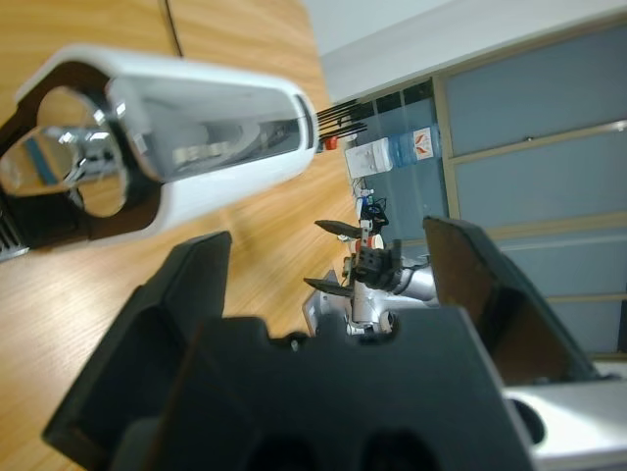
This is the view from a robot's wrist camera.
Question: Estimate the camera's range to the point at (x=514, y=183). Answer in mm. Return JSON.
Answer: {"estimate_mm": 2089}

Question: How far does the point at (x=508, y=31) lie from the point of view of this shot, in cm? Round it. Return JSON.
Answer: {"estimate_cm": 164}

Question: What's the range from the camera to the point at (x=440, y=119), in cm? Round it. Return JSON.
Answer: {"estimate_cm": 212}

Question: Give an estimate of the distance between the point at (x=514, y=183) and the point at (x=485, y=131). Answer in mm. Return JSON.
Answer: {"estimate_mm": 424}

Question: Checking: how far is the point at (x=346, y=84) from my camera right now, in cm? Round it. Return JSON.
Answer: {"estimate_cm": 210}

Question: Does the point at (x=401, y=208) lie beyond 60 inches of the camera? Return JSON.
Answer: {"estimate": true}

